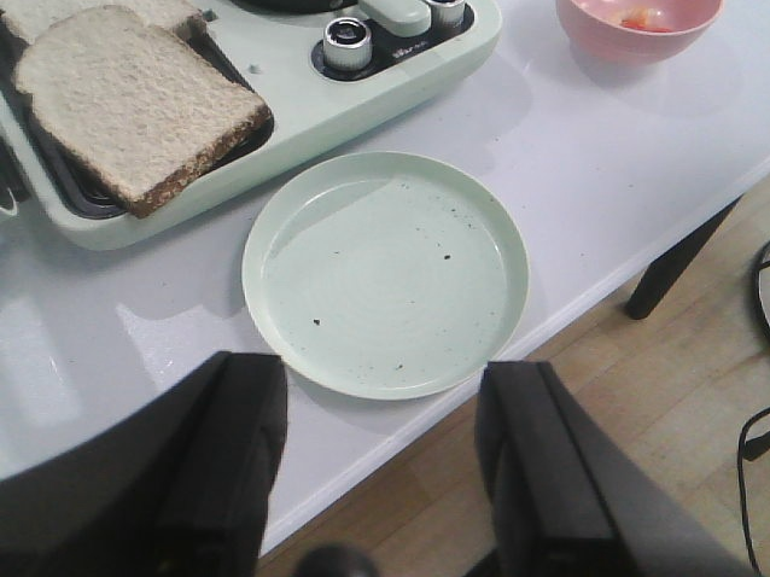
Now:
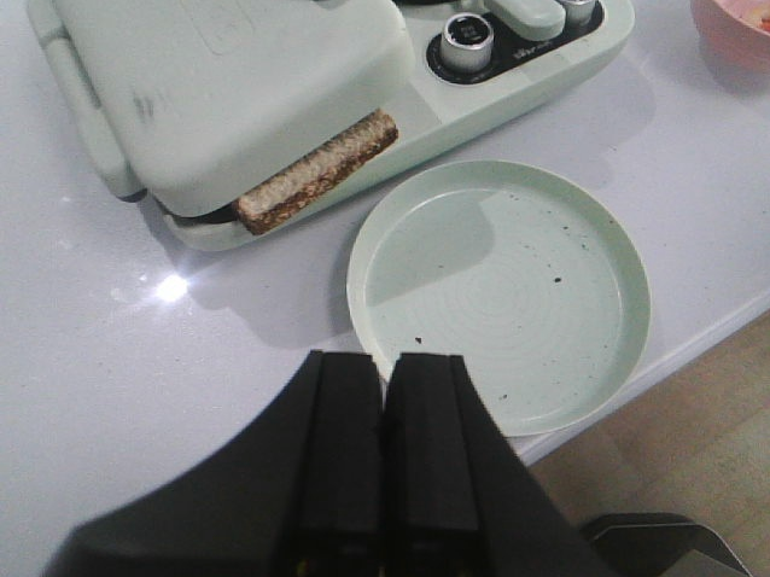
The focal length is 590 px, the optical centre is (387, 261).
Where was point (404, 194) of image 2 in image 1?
[298, 187]
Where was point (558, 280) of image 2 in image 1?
[447, 257]
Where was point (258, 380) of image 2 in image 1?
[156, 374]
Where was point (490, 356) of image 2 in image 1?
[386, 332]
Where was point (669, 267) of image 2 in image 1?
[549, 240]
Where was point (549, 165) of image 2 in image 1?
[437, 157]
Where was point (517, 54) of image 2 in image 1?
[396, 54]
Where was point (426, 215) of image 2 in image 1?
[321, 206]
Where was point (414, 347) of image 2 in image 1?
[312, 329]
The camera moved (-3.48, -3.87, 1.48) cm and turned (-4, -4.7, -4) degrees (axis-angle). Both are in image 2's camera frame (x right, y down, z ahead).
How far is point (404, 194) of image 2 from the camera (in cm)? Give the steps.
Same point in image 1: (298, 187)
Lens distortion: small
Without the rotation = (298, 187) rotated by (4, 4.7, 4) degrees = (353, 141)
Shift in y = 141 - 194 = -53 px
Pixels from centre = 141 - 261 = -120 px
Depth = (focal length × move down - pixels from centre × move ahead) / shift = (590 × (-3.87) - (-120) × 1.48) / (-53) = (-2283.3 - (-177.6)) / (-53) = -2105.7 / (-53) = 39.7 cm
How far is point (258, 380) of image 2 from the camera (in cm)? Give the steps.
Same point in image 1: (156, 374)
Lens distortion: small
Without the rotation = (156, 374) rotated by (4, 4.7, 4) degrees = (207, 315)
Shift in y = 315 - 380 = -65 px
Pixels from centre = 315 - 261 = 54 px
Depth = (focal length × move down - pixels from centre × move ahead) / shift = (590 × (-3.87) - 54 × 1.48) / (-65) = (-2283.3 - 79.92) / (-65) = -2363.22 / (-65) = 36.4 cm
